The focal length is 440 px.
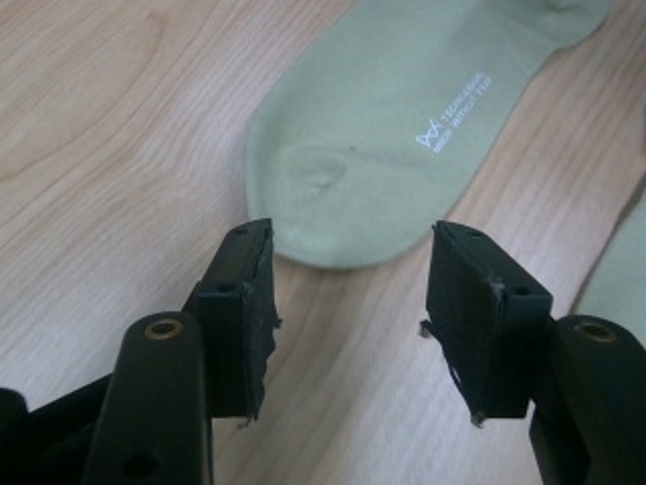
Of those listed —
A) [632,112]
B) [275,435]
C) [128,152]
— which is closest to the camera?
[275,435]

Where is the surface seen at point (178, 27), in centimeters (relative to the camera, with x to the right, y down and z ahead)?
(-5.7, -8.5, 17.2)

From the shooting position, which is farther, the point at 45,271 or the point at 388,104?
the point at 388,104

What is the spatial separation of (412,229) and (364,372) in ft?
0.172

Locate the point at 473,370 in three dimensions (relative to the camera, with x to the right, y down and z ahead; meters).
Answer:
(0.027, 0.023, 0.079)

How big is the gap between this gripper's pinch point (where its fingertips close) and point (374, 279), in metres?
0.038

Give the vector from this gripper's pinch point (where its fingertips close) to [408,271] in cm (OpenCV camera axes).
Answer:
(2.2, 0.2, 3.8)

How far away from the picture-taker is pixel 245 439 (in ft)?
0.428

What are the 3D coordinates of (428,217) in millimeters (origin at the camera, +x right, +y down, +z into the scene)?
(38, -9, 158)

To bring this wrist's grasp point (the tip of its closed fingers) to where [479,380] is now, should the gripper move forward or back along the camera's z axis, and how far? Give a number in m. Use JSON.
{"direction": "back", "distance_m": 0.037}

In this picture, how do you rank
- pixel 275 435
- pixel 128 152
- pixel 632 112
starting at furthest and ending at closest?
pixel 632 112 → pixel 128 152 → pixel 275 435

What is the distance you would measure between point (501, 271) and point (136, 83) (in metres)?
0.148

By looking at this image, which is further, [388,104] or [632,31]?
[632,31]

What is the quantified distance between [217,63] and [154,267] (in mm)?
83

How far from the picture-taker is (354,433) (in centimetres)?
13.5

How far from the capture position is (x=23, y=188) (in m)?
0.146

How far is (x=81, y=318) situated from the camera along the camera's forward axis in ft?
0.445

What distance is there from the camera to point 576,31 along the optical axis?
0.629 ft

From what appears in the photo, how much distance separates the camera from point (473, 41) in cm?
18.4

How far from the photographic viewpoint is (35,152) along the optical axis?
15.1cm

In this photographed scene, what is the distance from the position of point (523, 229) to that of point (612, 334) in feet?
0.324

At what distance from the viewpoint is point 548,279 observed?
0.156m

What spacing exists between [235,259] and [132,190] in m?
0.084

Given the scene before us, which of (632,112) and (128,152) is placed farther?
(632,112)

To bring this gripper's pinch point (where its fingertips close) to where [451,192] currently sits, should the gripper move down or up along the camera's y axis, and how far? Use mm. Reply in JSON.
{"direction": "up", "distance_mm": 26}

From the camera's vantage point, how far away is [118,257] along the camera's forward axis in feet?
0.467

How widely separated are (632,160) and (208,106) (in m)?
0.167
